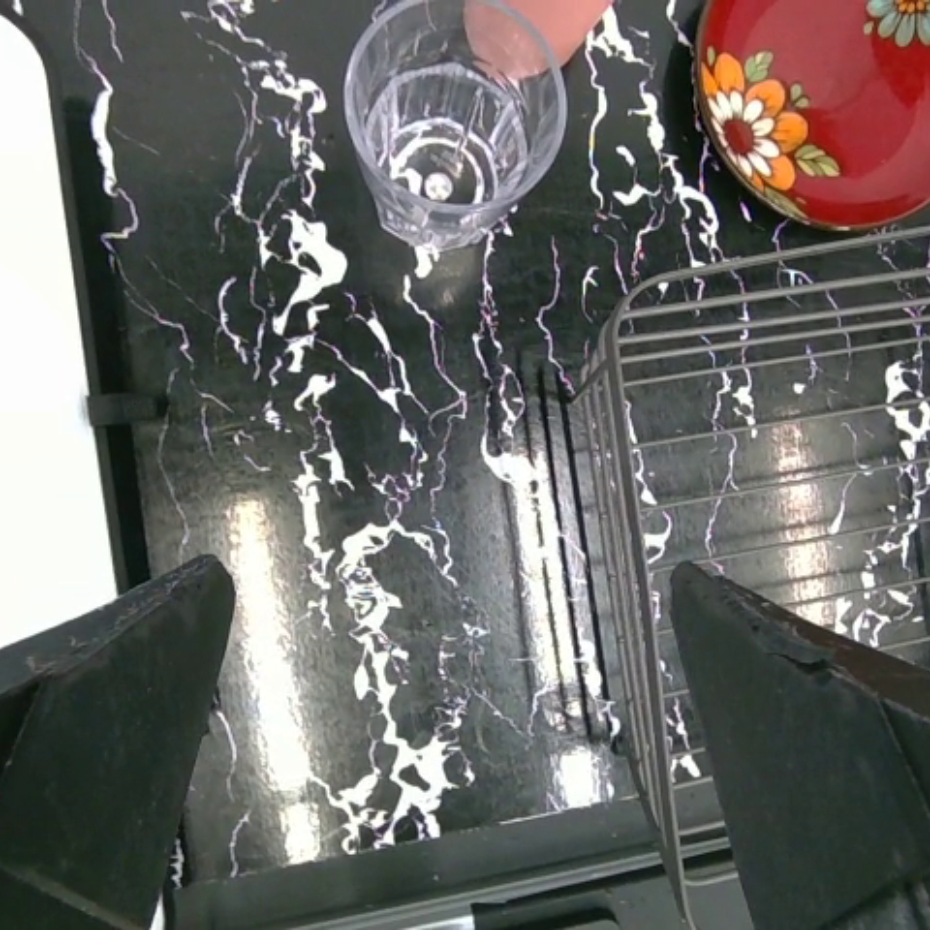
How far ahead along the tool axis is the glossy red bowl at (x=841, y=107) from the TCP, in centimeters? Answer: 31.6 cm in the pointing direction.
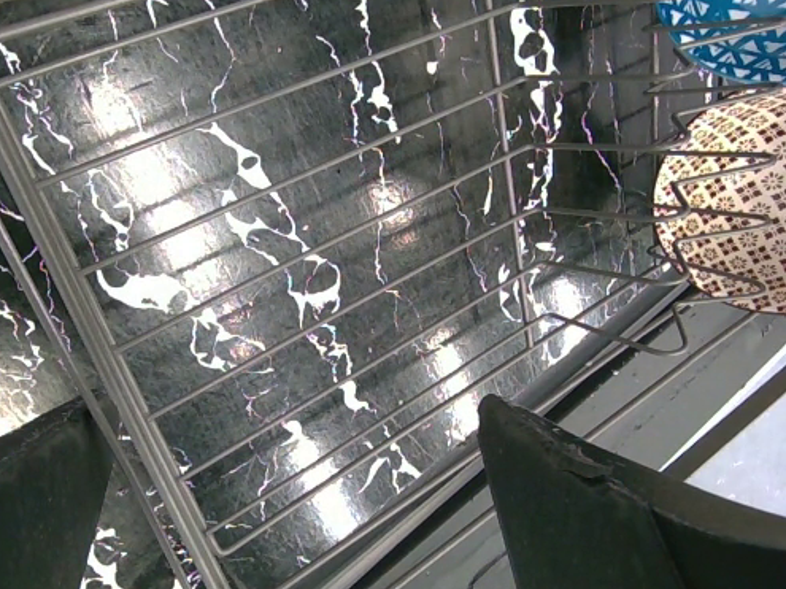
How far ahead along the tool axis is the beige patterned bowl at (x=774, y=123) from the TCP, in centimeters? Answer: 21.2 cm in the pointing direction.
